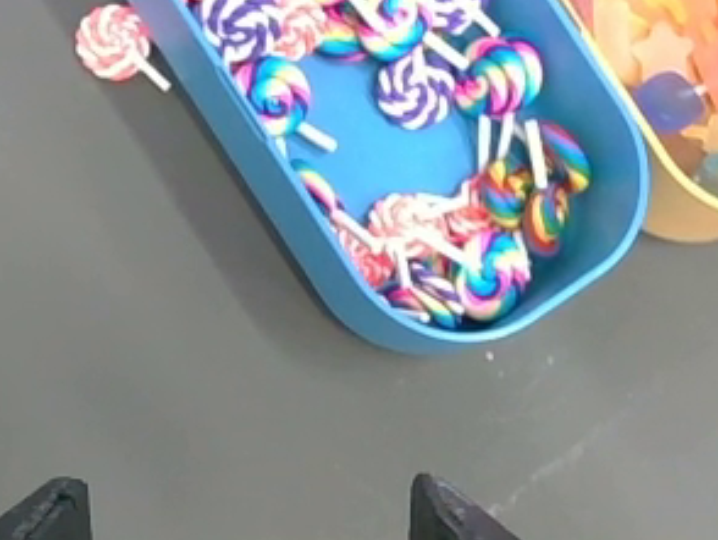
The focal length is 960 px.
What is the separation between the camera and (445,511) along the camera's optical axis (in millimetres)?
126

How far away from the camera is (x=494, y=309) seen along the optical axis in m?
0.30

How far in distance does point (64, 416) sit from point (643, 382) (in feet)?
0.63

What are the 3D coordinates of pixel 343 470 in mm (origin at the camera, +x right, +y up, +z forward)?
(-5, -62, 295)

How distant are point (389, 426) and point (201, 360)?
0.207 feet

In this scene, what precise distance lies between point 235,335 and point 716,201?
0.15m

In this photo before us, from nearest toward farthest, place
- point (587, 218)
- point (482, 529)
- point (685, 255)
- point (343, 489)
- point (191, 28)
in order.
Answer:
1. point (482, 529)
2. point (191, 28)
3. point (343, 489)
4. point (587, 218)
5. point (685, 255)

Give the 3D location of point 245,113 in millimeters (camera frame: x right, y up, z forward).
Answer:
(-32, 43, 269)

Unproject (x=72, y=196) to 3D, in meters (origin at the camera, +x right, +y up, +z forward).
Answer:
(-0.088, 0.023, 0.290)

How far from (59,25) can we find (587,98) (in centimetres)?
16.5

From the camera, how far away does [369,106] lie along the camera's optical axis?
31.9 cm

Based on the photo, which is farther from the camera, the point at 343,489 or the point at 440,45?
the point at 440,45

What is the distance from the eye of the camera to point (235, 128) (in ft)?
0.92

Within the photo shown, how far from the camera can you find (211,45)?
0.922 ft

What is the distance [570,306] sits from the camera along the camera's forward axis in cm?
33.0

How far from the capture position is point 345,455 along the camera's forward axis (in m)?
0.30

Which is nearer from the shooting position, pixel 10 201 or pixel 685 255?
pixel 10 201

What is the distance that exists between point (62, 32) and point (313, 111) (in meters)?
0.08

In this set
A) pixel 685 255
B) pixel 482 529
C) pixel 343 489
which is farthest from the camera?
pixel 685 255

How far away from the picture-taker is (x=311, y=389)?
0.30m

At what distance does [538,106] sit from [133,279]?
141mm

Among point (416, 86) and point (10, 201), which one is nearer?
point (10, 201)

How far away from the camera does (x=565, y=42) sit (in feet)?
1.00
